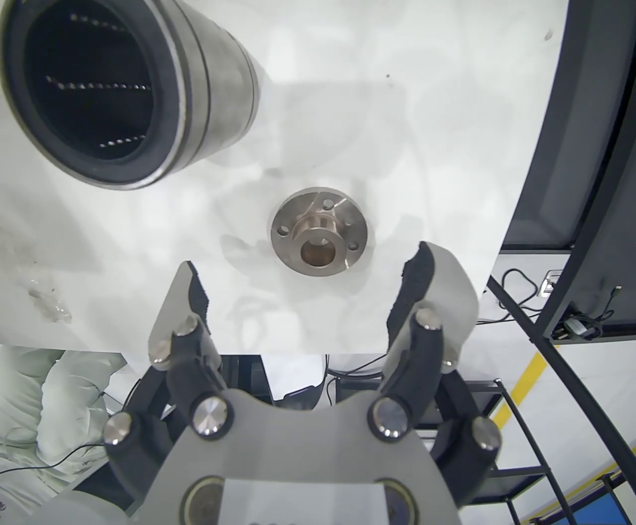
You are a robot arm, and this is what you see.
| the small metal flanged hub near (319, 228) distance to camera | 127 mm |
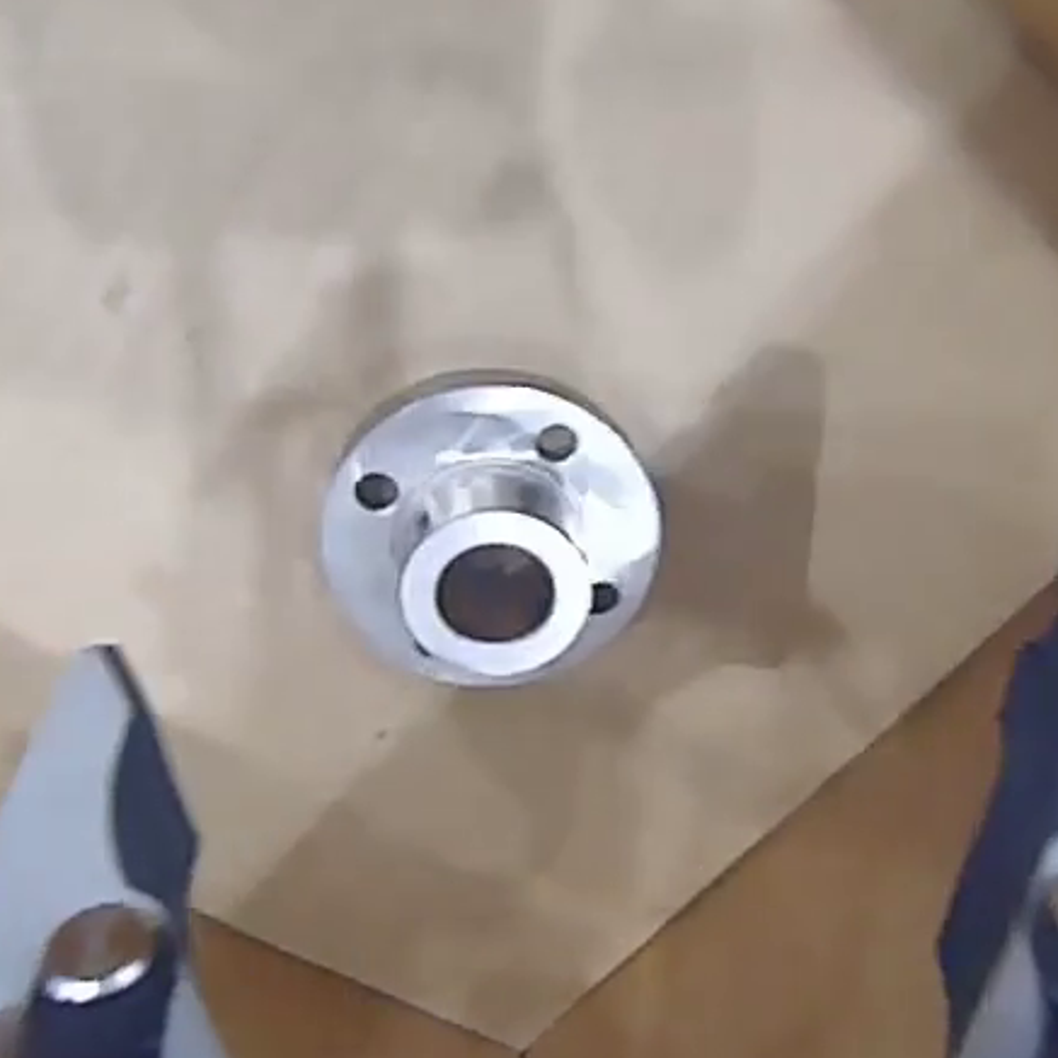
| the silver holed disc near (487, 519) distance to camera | 182 mm |
